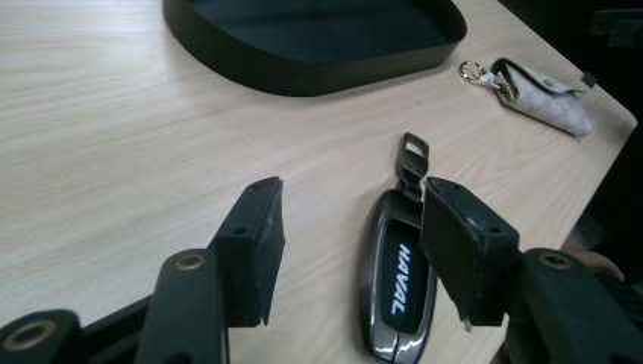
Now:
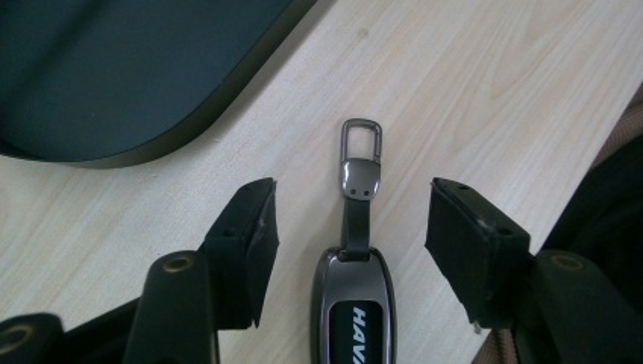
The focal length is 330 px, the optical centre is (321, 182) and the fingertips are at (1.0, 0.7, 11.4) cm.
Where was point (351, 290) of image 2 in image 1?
[405, 214]
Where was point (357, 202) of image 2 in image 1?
[410, 175]
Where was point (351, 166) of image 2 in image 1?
[410, 154]
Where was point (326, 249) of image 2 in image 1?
[387, 190]
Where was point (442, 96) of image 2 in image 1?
[465, 153]
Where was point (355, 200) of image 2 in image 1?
[410, 173]
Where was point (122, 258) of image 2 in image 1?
[214, 133]
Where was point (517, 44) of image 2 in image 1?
[509, 151]
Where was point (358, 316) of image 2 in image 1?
[404, 251]
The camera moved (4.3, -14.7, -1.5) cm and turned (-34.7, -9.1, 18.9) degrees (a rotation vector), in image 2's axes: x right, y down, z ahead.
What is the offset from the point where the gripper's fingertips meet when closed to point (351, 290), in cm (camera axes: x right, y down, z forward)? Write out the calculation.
Match in image 1: (405, 214)
Lens distortion: small
With the camera's turn undone = (405, 214) rotated by (34.7, 9.1, -18.9) degrees = (454, -53)
Parallax in y = -53 − 290 = -343 px
Pixels from centre = -53 − 182 = -235 px
Depth = (focal length × move down − pixels from centre × move ahead) ÷ parallax = (330 × (-14.7) − (-235) × (-1.5)) ÷ (-343) = (-4851 − 352.5) ÷ (-343) = -5203.5 ÷ (-343) = 15.2 cm
Right of the camera = (x − centre x) × depth ÷ focal length = (351 − 321) × 15.2 ÷ 330 = 1.4 cm
Down from the camera = (y − centre y) × depth ÷ focal length = (290 − 182) × 15.2 ÷ 330 = 5.0 cm
Offset = (right, down, depth) − fingertips = (1.4, 5.0, 15.2) − (1.0, 0.7, 11.4) = (0.4, 4.3, 3.8) cm
Is that point where the fingertips would close? no
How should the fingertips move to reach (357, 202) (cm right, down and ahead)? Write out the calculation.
Match in image 1: (410, 175)
Lens distortion: small
With the camera's turn undone = (410, 175) rotated by (34.7, 9.1, -18.9) degrees = (453, -117)
Parallax in y = -117 − 202 = -319 px
Pixels from centre = -117 − 182 = -299 px
Depth = (focal length × move down − pixels from centre × move ahead) ÷ parallax = (330 × (-14.7) − (-299) × (-1.5)) ÷ (-319) = (-4851 − 448.5) ÷ (-319) = -5299.5 ÷ (-319) = 16.6 cm
Right of the camera = (x − centre x) × depth ÷ focal length = (357 − 321) × 16.6 ÷ 330 = 1.8 cm
Down from the camera = (y − centre y) × depth ÷ focal length = (202 − 182) × 16.6 ÷ 330 = 1.0 cm
Offset = (right, down, depth) − fingertips = (1.8, 1.0, 16.6) − (1.0, 0.7, 11.4) = (0.8, 0.3, 5.2) cm
Is that point where the fingertips would close? no
